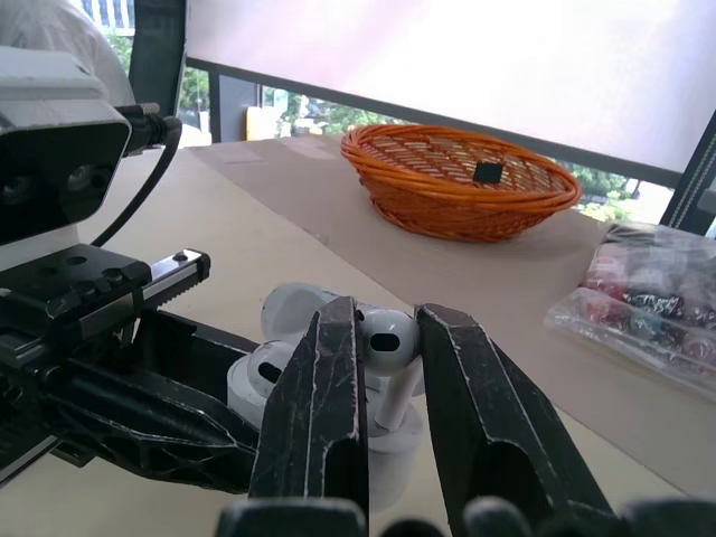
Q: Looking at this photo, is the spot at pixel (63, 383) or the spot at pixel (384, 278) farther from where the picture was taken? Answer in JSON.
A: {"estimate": "spot at pixel (384, 278)"}
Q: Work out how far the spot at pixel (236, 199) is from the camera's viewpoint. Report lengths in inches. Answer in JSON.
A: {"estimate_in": 19.7}
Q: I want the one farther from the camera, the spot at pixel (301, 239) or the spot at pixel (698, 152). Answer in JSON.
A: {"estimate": "spot at pixel (698, 152)"}
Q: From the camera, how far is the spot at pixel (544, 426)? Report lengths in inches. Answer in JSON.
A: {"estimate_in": 2.4}
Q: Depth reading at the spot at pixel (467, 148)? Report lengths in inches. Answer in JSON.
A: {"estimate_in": 23.6}
